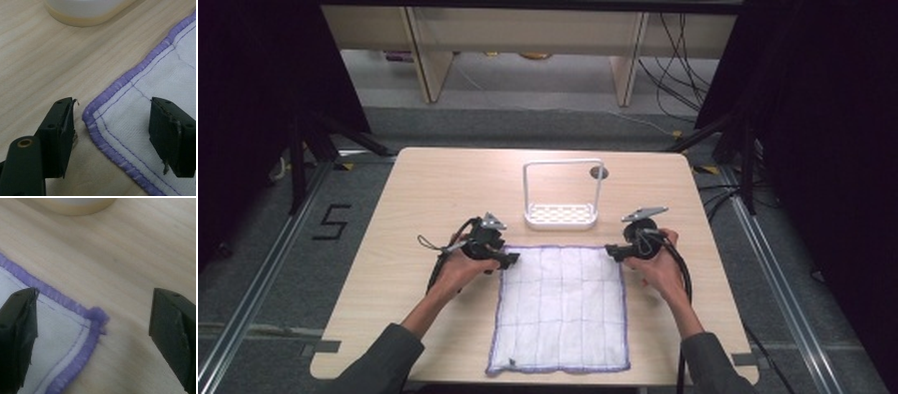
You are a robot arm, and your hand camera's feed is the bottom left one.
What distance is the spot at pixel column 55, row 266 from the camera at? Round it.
14 centimetres.
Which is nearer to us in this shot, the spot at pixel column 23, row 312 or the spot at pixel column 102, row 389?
The spot at pixel column 23, row 312.
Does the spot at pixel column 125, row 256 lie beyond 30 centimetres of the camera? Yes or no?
No.
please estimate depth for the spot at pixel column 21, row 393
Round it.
11 centimetres.
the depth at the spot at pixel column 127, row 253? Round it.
14 centimetres.
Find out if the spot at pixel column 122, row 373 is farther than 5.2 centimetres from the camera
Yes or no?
Yes.
